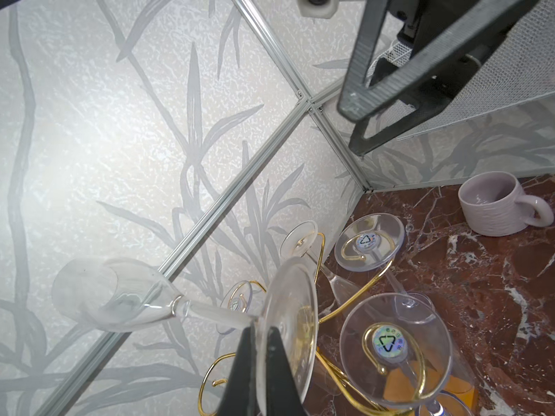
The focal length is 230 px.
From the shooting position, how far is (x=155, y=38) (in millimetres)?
570

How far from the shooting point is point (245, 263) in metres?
0.69

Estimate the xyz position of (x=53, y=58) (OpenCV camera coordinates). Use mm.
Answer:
(-471, -294, 459)

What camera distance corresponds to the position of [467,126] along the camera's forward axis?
24.45 inches

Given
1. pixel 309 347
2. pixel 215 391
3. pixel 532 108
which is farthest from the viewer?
pixel 215 391

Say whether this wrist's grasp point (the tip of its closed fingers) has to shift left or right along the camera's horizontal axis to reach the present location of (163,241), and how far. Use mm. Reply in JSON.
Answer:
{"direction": "left", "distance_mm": 281}

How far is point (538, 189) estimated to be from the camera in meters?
0.52

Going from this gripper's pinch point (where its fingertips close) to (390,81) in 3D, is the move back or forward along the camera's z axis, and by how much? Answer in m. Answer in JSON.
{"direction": "forward", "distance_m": 0.022}

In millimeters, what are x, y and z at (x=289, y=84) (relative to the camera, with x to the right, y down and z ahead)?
(38, -393, 794)

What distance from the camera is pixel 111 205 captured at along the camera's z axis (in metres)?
0.51

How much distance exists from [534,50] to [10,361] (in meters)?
1.08

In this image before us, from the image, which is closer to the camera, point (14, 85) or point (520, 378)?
point (520, 378)

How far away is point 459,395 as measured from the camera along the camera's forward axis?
0.37m

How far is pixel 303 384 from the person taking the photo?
4.63 inches

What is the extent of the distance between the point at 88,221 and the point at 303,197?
23.79 inches

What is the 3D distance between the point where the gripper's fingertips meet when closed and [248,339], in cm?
1.5

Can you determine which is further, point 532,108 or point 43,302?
point 532,108

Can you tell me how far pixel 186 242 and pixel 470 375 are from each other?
58.0 cm

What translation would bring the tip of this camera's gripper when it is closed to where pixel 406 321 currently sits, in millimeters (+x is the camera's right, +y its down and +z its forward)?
(97, 25, 77)

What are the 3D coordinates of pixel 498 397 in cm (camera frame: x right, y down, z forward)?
(32.0, 25.7, 36.0)

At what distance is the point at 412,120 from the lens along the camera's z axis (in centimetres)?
20.5

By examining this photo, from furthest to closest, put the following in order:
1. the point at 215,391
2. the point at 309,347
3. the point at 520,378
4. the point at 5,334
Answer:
the point at 215,391 → the point at 5,334 → the point at 520,378 → the point at 309,347

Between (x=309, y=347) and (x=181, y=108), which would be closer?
(x=309, y=347)

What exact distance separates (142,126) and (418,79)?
0.60 metres

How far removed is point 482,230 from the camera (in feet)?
1.68

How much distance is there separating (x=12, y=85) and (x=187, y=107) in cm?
33.7

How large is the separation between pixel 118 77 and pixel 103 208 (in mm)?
289
